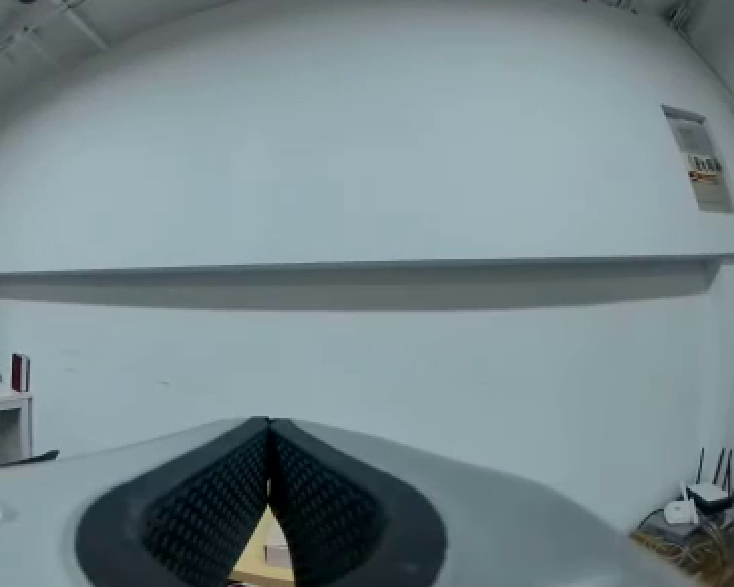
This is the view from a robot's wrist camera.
How far do you reckon the surface at (x=198, y=366) is from the surface at (x=437, y=21)? Measure in meters. Answer in a sentence. The Euclidean distance from the surface at (x=198, y=366) to the surface at (x=437, y=21) measures 1.934 m.
Depth reading at the surface at (x=198, y=366)? Measure in meters. Answer in a sentence. From the lens, the surface at (x=198, y=366) is about 1.127 m away.
Compute the depth of the surface at (x=188, y=5) in camera coordinates. Measure in meters. Answer in a sentence. The estimated depth of the surface at (x=188, y=5) from the camera is 1.134 m.
